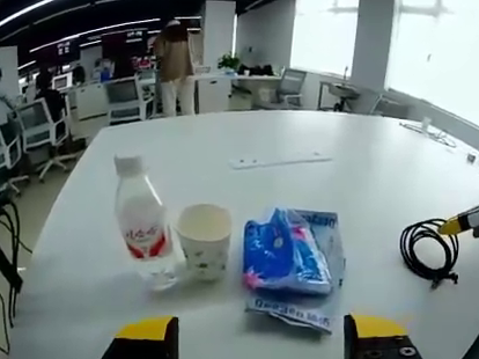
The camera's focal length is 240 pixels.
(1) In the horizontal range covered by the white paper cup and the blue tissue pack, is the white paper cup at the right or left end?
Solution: left
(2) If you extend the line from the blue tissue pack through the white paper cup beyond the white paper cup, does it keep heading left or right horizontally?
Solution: left
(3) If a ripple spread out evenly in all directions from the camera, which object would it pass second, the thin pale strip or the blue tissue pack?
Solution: the thin pale strip
